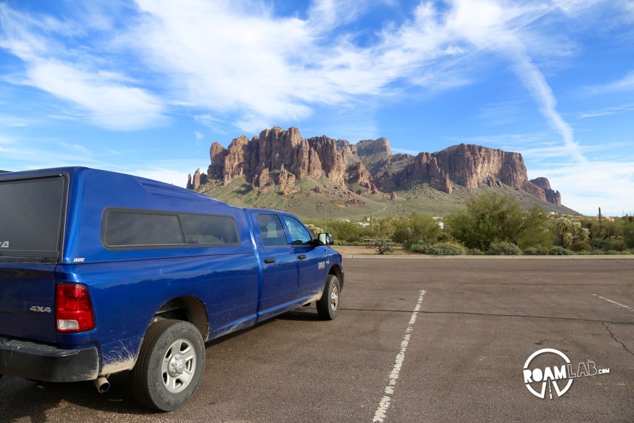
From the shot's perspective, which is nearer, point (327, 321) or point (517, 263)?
point (327, 321)

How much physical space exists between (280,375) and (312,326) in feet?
7.58

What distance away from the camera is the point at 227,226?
5.17 meters

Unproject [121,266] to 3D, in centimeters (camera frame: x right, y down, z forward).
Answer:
(-159, 44, 359)

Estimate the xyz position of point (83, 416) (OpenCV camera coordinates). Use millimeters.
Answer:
(-1992, 1747, 3766)

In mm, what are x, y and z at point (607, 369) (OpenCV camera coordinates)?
(3333, 1810, 5066)

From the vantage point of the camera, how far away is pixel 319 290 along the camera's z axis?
7195mm

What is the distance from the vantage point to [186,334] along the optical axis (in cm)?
404

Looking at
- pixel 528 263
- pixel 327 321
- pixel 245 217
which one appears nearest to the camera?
pixel 245 217

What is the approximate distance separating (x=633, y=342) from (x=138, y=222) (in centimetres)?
667

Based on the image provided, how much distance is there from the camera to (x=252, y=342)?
6.20 m

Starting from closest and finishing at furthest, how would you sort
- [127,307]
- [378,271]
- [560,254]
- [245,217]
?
[127,307] → [245,217] → [378,271] → [560,254]

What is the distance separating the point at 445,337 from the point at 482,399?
228 centimetres

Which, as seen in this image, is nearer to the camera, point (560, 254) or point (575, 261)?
point (575, 261)

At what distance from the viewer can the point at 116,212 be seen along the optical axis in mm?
3770

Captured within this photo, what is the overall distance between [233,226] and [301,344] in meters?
1.98

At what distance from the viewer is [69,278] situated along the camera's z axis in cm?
321

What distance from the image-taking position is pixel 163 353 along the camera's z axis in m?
3.78

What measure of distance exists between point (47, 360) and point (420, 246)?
25.5 meters

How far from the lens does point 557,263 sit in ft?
61.8

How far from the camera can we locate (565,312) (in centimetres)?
830

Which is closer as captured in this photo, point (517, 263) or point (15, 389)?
point (15, 389)

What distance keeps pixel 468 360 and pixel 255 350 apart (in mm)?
2671
